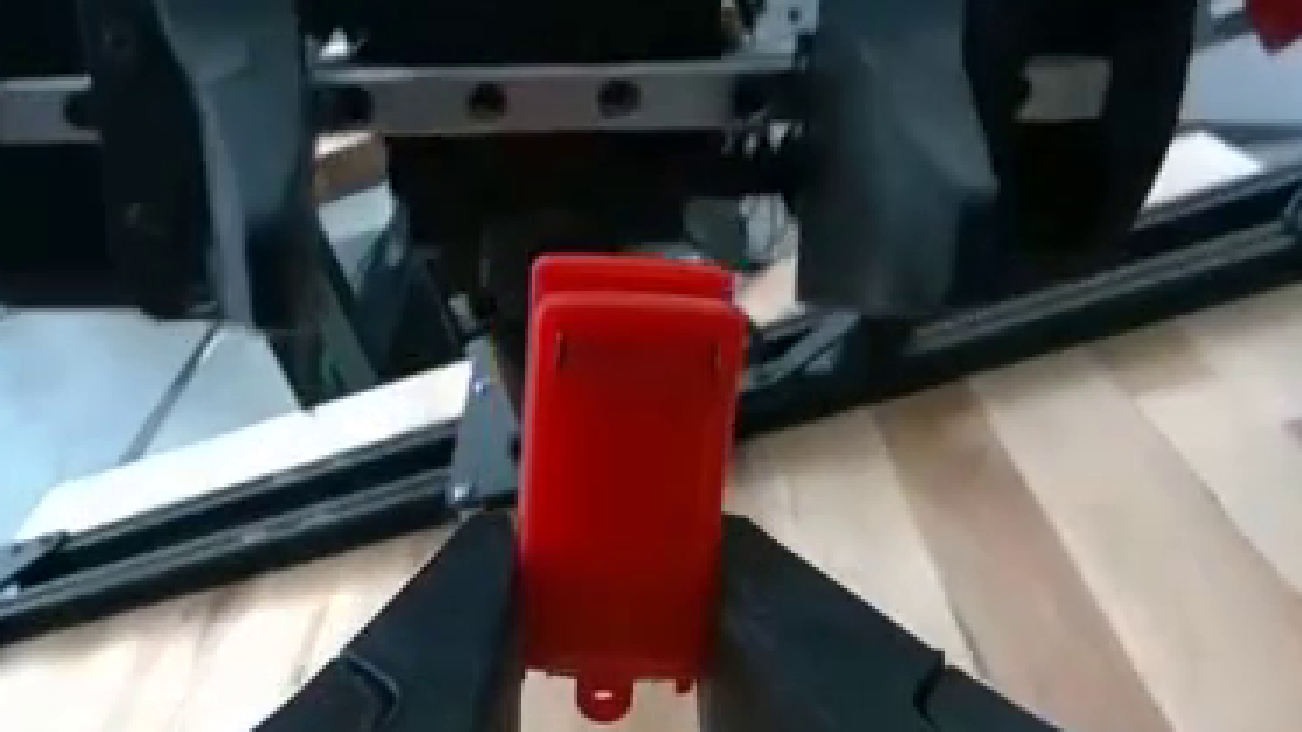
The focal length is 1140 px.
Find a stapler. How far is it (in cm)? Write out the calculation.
Location: (628, 457)
Opposite edges: (615, 721), (642, 256)
Apparent size = √((642 − 615)² + (721 − 256)²) = 466 px
True size ≈ 4.0 cm
Distance = focal length × true size / apparent size = 1140 × 4.0 / 466 = 9.8 cm
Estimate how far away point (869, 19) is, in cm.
14.6
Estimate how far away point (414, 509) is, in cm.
56.9
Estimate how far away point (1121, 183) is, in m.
0.178
